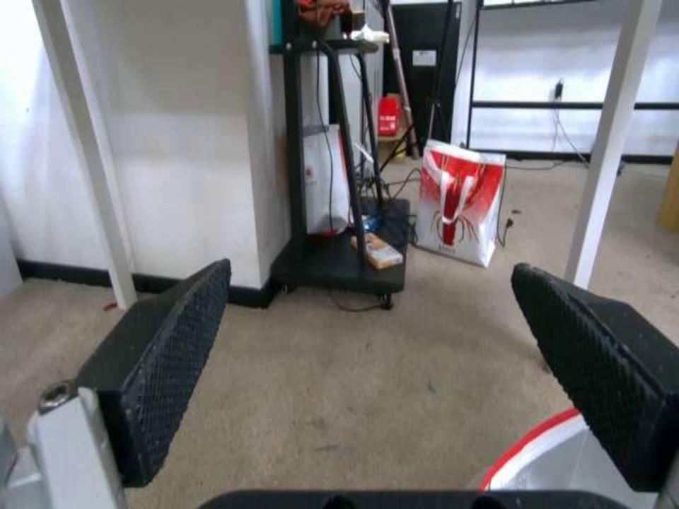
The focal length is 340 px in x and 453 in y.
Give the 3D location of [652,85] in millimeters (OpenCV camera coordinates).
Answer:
(2172, -883, 2329)

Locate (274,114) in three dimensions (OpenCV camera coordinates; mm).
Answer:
(-186, -313, 1017)

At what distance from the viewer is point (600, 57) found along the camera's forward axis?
234.9cm

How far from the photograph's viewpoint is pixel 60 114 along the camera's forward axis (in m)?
0.988

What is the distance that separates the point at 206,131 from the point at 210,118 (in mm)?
28

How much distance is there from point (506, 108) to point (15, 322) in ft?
9.396

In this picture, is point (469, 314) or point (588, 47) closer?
point (469, 314)

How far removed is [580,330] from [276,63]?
1.055 meters

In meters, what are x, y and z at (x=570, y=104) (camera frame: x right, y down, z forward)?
(1.542, -0.752, 2.238)

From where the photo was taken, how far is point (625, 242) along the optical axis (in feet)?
4.633

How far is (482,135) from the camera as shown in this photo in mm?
2661

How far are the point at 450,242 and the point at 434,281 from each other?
17.2 cm

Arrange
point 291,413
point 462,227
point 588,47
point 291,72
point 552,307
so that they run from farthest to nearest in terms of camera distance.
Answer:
point 588,47, point 462,227, point 291,72, point 291,413, point 552,307

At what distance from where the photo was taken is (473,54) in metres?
2.243

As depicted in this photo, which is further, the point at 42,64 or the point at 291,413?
the point at 42,64

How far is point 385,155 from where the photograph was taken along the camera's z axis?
96.97 inches

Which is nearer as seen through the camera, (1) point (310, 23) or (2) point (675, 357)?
(2) point (675, 357)

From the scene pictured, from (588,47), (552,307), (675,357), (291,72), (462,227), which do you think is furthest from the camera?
(588,47)

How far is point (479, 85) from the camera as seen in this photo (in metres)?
2.573

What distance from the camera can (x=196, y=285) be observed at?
95 mm

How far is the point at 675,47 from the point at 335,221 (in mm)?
2666

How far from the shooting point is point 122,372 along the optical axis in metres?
0.068

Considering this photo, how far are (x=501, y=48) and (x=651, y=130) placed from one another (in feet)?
3.721
